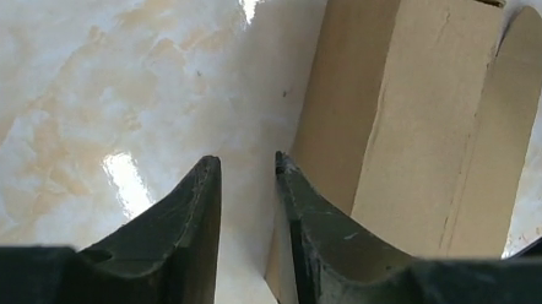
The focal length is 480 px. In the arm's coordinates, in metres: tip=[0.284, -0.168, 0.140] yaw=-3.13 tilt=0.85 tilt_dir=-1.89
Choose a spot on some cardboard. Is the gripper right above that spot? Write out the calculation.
Cardboard: at (417, 118)
Going straight down, the gripper lands at: (170, 124)
Offset right in the picture ≈ 0.092 m
Offset up in the picture ≈ 0.009 m
Picture right, in the arm's axes = (cos(yaw), sin(yaw)) = (cos(-3.13), sin(-3.13)) = (-1.000, -0.012)
Picture up, in the arm's axes = (-sin(yaw), cos(yaw)) = (0.012, -1.000)
Move = offset right · picture right + offset up · picture up = 0.092 · (-1.000, -0.012) + 0.009 · (0.012, -1.000) = (-0.092, -0.010) m
Goal = tip + move = (0.284, -0.168) + (-0.092, -0.010) = (0.192, -0.178) m
Distance to move = √((-0.092)² + (-0.010)²) = 0.093 m
Lined up (within 0.02 m)? 0.093 ≥ 0.02, so no
